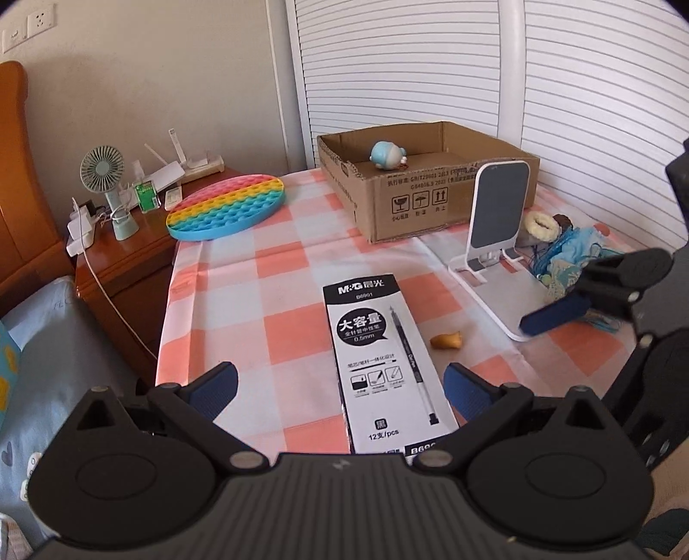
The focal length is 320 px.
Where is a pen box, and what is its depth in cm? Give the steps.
Position in the image: (383, 362)
Endpoints: (338, 377), (431, 359)
Apparent span = √((431 − 338)² + (377 − 359)²) = 95 px
Physical span ≈ 6.2 cm
Distance from the camera = focal length × physical span / apparent span = 320 × 6.2 / 95 = 20.9 cm
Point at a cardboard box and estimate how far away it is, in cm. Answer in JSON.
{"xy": [430, 189], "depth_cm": 31.9}
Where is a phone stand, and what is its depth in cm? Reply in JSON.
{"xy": [495, 228], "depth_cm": 26.0}
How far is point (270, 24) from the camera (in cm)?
76.7
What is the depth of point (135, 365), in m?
0.606
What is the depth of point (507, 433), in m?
0.074
